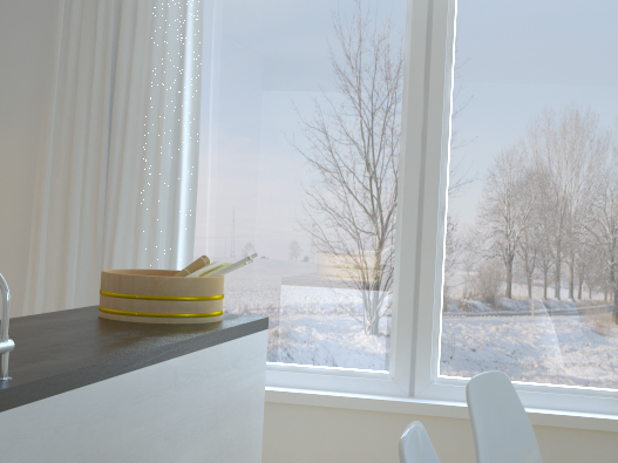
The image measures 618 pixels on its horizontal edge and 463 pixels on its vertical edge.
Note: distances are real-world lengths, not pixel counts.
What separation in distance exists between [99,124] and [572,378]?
231 centimetres

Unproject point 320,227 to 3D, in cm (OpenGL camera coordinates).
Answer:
(5, 2, -453)

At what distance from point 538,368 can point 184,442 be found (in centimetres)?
201

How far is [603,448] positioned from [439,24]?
73.9 inches

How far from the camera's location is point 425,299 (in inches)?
173

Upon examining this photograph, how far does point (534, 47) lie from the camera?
169 inches

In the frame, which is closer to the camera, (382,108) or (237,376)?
(237,376)

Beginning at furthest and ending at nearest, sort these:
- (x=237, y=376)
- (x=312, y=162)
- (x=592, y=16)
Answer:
(x=312, y=162), (x=592, y=16), (x=237, y=376)

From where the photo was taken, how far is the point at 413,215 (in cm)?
440

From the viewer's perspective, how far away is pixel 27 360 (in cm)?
222

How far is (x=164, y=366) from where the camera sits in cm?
258

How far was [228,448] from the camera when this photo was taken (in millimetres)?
3087

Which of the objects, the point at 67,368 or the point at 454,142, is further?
the point at 454,142

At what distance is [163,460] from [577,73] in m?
2.53

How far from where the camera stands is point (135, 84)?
456cm

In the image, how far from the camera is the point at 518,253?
170 inches

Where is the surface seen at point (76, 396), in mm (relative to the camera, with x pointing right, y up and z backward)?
(-466, -332, -2134)

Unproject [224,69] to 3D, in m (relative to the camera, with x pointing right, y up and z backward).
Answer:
(-0.38, 0.72, -4.64)

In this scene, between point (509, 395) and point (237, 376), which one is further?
point (237, 376)

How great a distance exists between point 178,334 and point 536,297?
198cm

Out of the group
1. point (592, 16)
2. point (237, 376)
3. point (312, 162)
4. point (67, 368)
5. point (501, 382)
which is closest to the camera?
point (67, 368)

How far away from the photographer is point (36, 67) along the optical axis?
4.77m

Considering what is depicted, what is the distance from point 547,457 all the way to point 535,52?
1.68m
